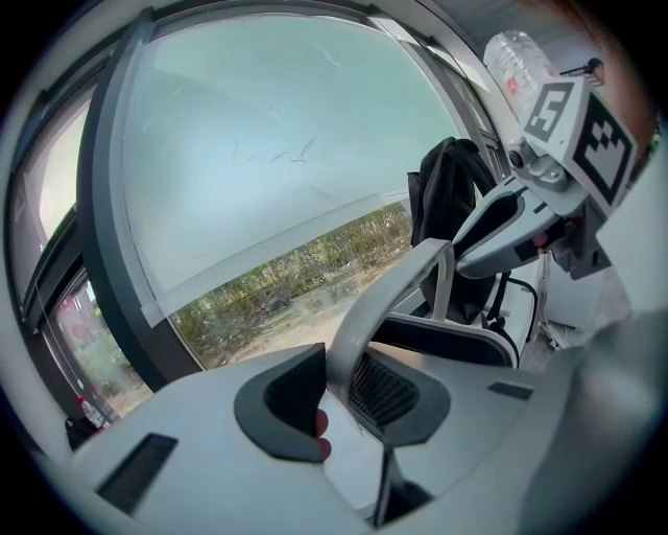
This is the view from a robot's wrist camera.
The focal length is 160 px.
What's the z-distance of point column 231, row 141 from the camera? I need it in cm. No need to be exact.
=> About 29 centimeters.
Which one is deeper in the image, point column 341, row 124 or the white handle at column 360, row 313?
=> Point column 341, row 124.
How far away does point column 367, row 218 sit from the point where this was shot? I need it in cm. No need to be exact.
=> About 45 centimeters.
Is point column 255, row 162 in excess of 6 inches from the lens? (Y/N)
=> Y.
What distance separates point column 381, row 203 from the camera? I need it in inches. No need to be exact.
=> About 18 inches.
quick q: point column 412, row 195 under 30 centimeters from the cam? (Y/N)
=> N.
